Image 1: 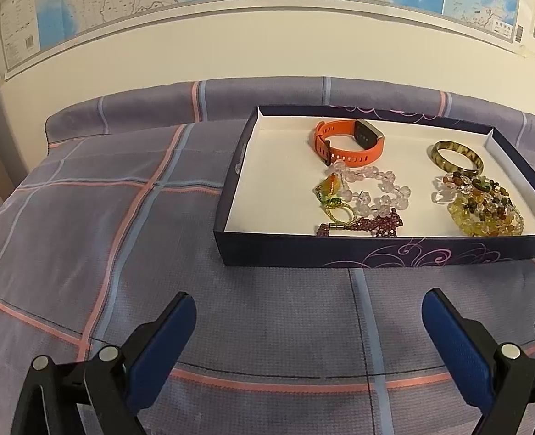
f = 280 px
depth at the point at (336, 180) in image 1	213 mm
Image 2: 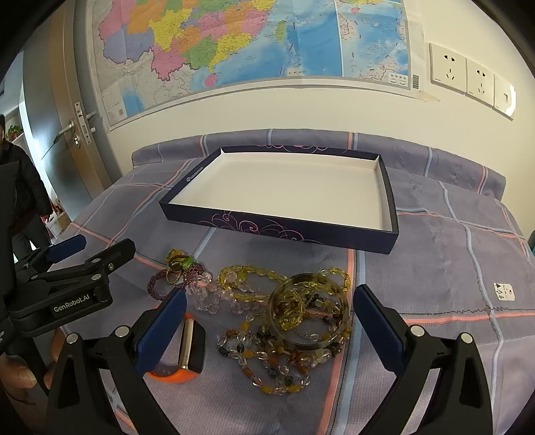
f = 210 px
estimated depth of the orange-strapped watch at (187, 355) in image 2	117 mm
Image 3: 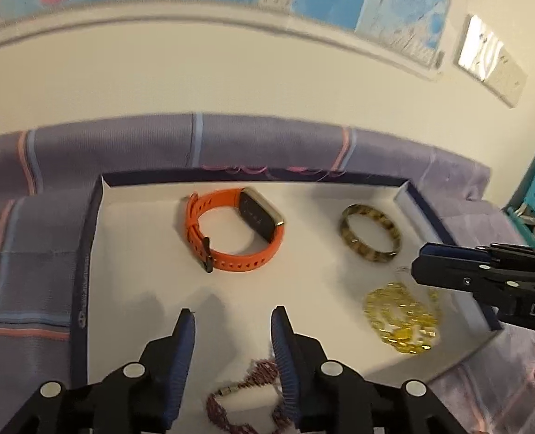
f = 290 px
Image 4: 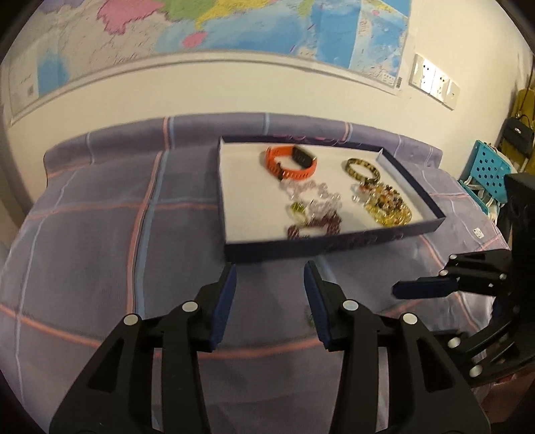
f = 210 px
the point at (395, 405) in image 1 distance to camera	107 mm
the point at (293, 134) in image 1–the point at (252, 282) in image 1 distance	177 mm
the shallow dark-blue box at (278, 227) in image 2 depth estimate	212 mm
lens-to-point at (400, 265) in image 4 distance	186 mm
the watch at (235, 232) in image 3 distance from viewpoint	205 mm
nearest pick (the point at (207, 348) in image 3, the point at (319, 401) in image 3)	The point at (319, 401) in image 3
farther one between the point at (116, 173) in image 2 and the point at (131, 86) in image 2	The point at (116, 173) in image 2
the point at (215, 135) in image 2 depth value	432 mm
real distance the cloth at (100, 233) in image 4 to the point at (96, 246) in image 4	15 mm
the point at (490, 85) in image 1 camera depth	290 mm
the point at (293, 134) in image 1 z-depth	289 mm
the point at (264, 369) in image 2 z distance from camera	126 mm
